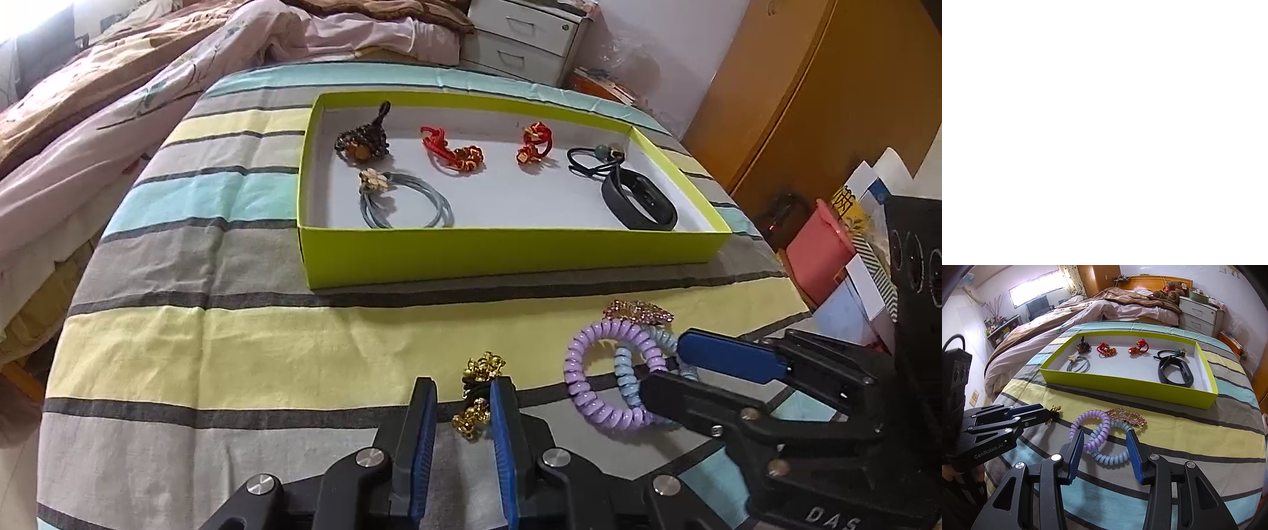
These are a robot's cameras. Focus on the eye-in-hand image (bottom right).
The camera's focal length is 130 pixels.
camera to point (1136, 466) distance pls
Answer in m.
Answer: It's about 0.079 m away.
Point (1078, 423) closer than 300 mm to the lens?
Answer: Yes.
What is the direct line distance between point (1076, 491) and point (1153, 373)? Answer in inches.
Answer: Around 7.6 in, point to point.
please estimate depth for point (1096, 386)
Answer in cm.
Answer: Looks like 17.8 cm.
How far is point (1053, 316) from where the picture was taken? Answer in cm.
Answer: Around 106.8 cm.
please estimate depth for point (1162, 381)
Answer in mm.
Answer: 167 mm from the camera.
